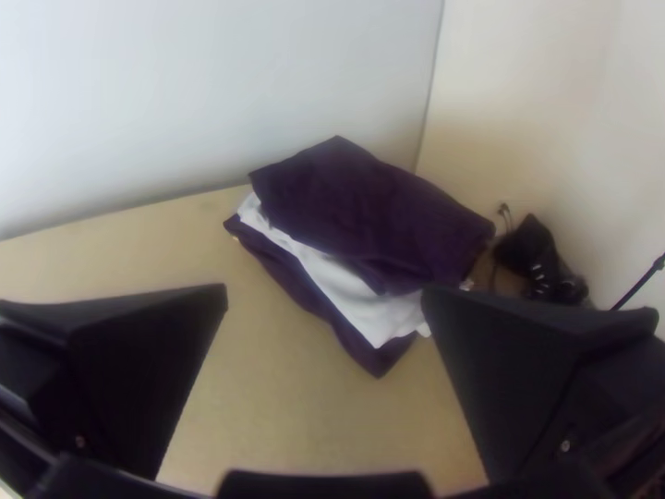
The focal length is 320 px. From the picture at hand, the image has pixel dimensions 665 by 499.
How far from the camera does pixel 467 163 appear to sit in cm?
100.4

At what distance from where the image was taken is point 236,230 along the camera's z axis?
17.36 inches

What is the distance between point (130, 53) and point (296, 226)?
1.613ft

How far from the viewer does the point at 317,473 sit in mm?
287

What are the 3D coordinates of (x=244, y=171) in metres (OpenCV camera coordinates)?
(-0.220, -0.191, 0.752)

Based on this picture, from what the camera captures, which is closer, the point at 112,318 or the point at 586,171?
the point at 112,318

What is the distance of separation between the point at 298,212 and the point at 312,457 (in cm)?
28.9

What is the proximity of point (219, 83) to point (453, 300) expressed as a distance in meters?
0.646

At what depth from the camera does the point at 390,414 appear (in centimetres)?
33.4

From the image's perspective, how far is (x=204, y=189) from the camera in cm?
74.5

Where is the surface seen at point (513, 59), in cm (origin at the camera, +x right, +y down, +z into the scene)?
(55.9, -55.3, 71.5)

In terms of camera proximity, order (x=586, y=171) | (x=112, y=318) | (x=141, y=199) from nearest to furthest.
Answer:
(x=112, y=318) < (x=141, y=199) < (x=586, y=171)

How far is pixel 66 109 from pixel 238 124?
415 mm

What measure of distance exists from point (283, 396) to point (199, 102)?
0.575 metres

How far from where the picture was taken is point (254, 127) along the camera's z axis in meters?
0.668

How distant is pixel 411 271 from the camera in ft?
1.020

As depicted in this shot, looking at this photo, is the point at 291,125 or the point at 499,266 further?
the point at 499,266

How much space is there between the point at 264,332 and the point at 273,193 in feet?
0.584

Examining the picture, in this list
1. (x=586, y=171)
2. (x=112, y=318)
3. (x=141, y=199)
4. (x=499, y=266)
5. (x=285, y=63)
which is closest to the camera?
(x=112, y=318)

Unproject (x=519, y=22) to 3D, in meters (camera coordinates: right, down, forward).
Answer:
(0.550, -0.628, 0.615)

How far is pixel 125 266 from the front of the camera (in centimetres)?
44.2

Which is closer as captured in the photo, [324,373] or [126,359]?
[126,359]

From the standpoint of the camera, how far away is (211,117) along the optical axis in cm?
60.9
